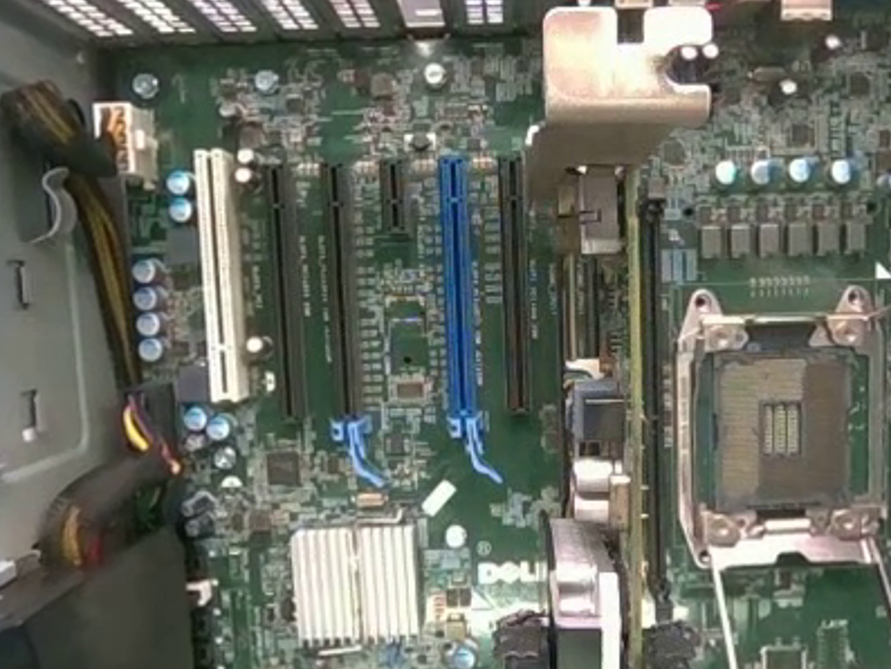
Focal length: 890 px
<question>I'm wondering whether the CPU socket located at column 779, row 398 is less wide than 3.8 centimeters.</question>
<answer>no</answer>
